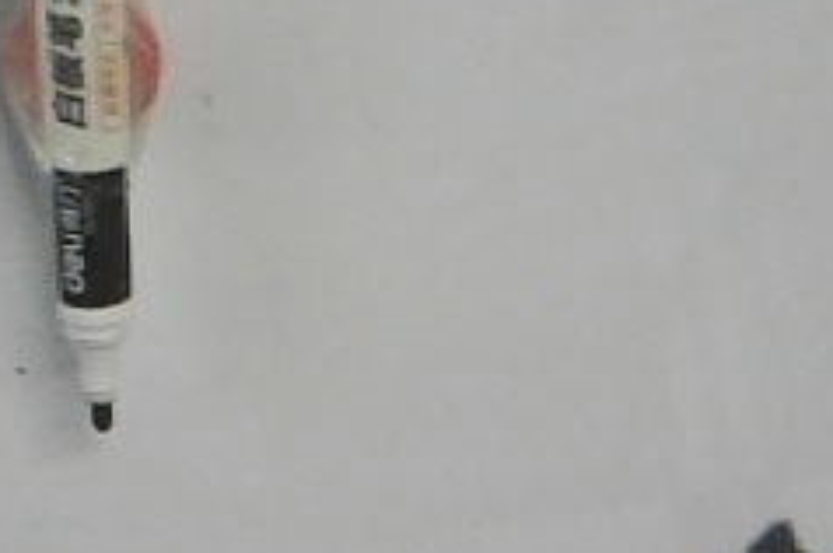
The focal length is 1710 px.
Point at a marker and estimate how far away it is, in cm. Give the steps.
Position in the image: (75, 47)
Edge pixels: (4, 62), (158, 57)
Span in pixels = sqrt((158 - 4)^2 + (62 - 57)^2) = 154 px
Actual span ≈ 2.8 cm
Depth = focal length * actual span / span in pixels = 1710 * 2.8 / 154 = 31.1 cm
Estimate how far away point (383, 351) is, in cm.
36.9
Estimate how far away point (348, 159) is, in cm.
35.0
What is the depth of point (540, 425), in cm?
38.2
